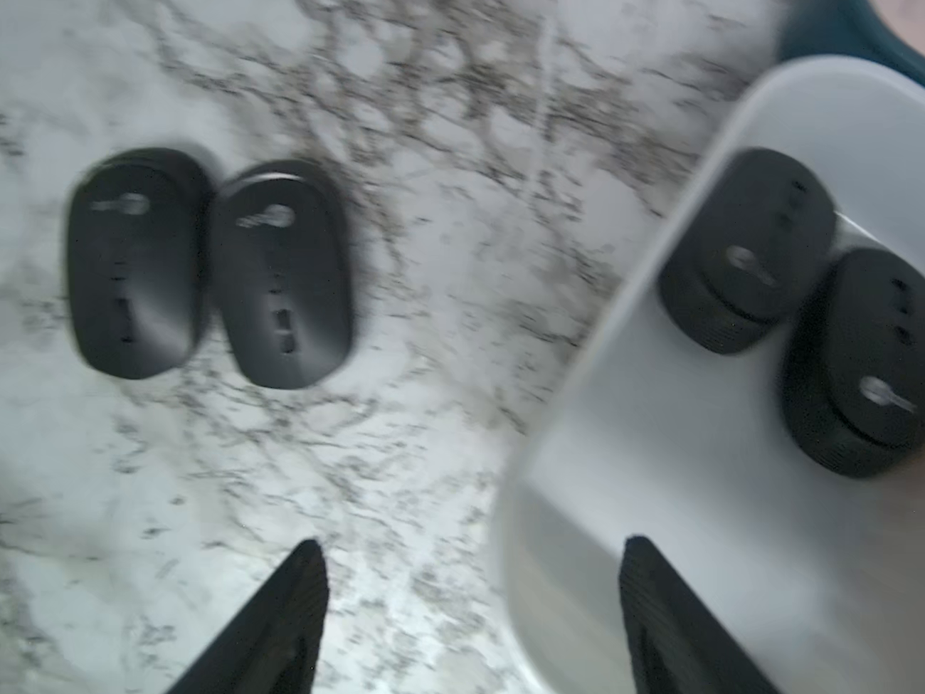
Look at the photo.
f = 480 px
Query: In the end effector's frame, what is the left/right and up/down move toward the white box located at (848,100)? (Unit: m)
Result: right by 0.148 metres, up by 0.069 metres
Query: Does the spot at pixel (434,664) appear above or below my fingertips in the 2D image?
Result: below
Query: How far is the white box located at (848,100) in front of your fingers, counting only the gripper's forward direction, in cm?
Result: 14.6 centimetres
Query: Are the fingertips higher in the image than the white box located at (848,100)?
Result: no
